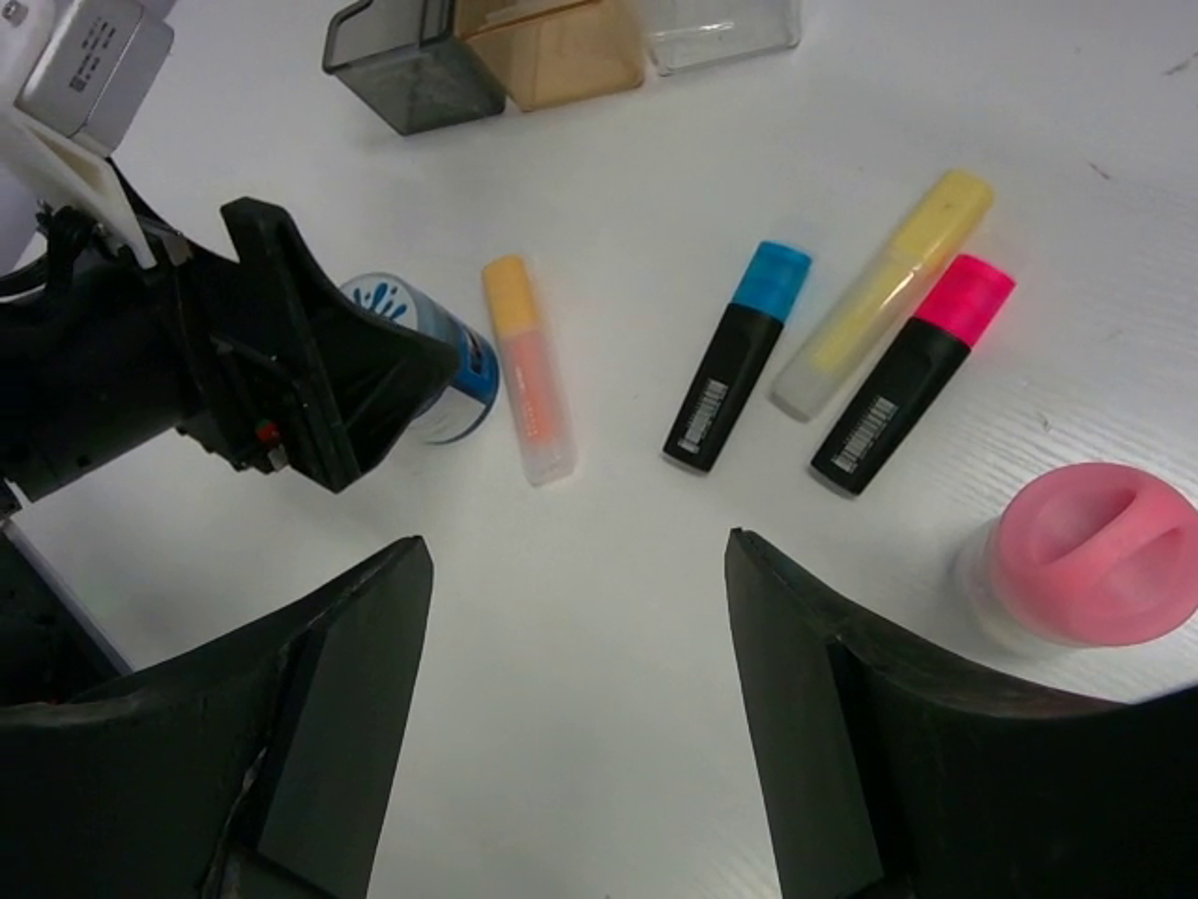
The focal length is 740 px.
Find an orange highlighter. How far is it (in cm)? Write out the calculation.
Pixel: (530, 373)
Endpoints: (505, 256), (554, 478)
Size in pixels = √((554 - 505)² + (478 - 256)²) = 227 px
Physical size ≈ 11.6 cm
Depth = focal length · physical size / size in pixels = 740 · 11.6 / 227 = 37.8 cm
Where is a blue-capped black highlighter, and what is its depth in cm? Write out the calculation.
Pixel: (755, 317)
Endpoints: (682, 463), (790, 247)
Size in pixels = √((790 - 682)² + (463 - 247)²) = 241 px
Physical size ≈ 10.5 cm
Depth = focal length · physical size / size in pixels = 740 · 10.5 / 241 = 32.2 cm
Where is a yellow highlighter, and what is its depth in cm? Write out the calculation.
Pixel: (955, 206)
Endpoints: (786, 409), (978, 179)
Size in pixels = √((978 - 786)² + (409 - 179)²) = 300 px
Physical size ≈ 11.9 cm
Depth = focal length · physical size / size in pixels = 740 · 11.9 / 300 = 29.4 cm
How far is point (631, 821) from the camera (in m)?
0.304
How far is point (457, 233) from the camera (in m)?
0.410
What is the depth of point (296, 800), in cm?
8.5
